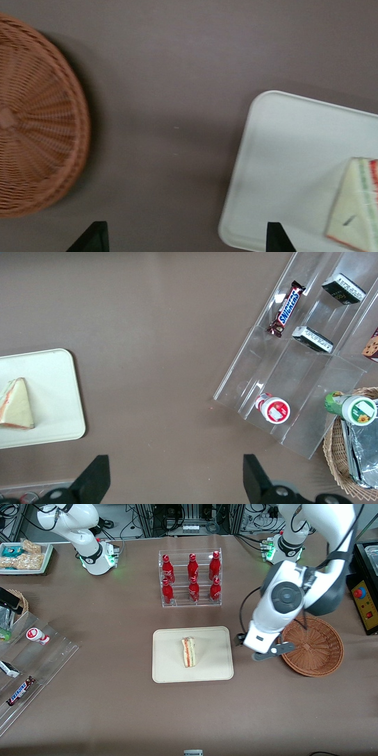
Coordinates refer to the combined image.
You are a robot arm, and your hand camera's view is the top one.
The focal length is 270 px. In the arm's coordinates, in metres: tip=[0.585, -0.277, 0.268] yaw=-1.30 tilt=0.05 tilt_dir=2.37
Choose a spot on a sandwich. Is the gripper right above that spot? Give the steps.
Sandwich: pixel (363, 208)
Going straight down, the gripper lands at: (208, 140)
Gap right in the picture ≈ 0.218 m
Gap up in the picture ≈ -0.085 m
Picture right, in the arm's axes = (cos(yaw), sin(yaw)) = (cos(-1.30), sin(-1.30)) = (0.267, -0.964)
Picture up, in the arm's axes = (-sin(yaw), cos(yaw)) = (0.964, 0.267)
Move = gap right · picture right + gap up · picture up = 0.218 · (0.267, -0.964) + (-0.085) · (0.964, 0.267) = (-0.024, -0.233) m
Goal = tip + move = (0.585, -0.277) + (-0.024, -0.233) = (0.561, -0.510) m
Length of the move = √((-0.024)² + (-0.233)²) = 0.234 m
Lined up (within 0.02 m)? 0.234 ≥ 0.02, so no
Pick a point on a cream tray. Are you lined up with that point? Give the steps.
Cream tray: pixel (290, 156)
Going straight down, the gripper lands at: (208, 140)
Gap right in the picture ≈ 0.131 m
Gap up in the picture ≈ -0.027 m
Picture right, in the arm's axes = (cos(yaw), sin(yaw)) = (cos(-1.30), sin(-1.30)) = (0.267, -0.964)
Picture up, in the arm's axes = (-sin(yaw), cos(yaw)) = (0.964, 0.267)
Move = gap right · picture right + gap up · picture up = 0.131 · (0.267, -0.964) + (-0.027) · (0.964, 0.267) = (0.009, -0.133) m
Goal = tip + move = (0.585, -0.277) + (0.009, -0.133) = (0.594, -0.410) m
Length of the move = √(0.009² + (-0.133)²) = 0.133 m
Lined up (within 0.02 m)? 0.133 ≥ 0.02, so no
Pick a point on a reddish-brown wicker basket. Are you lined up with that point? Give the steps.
Reddish-brown wicker basket: pixel (27, 122)
Going straight down, the gripper lands at: (208, 140)
Gap right in the picture ≈ -0.276 m
Gap up in the picture ≈ 0.032 m
Picture right, in the arm's axes = (cos(yaw), sin(yaw)) = (cos(-1.30), sin(-1.30)) = (0.267, -0.964)
Picture up, in the arm's axes = (-sin(yaw), cos(yaw)) = (0.964, 0.267)
Move = gap right · picture right + gap up · picture up = -0.276 · (0.267, -0.964) + 0.032 · (0.964, 0.267) = (-0.043, 0.275) m
Goal = tip + move = (0.585, -0.277) + (-0.043, 0.275) = (0.542, -0.002) m
Length of the move = √((-0.043)² + 0.275²) = 0.278 m
Lined up (within 0.02 m)? 0.278 ≥ 0.02, so no
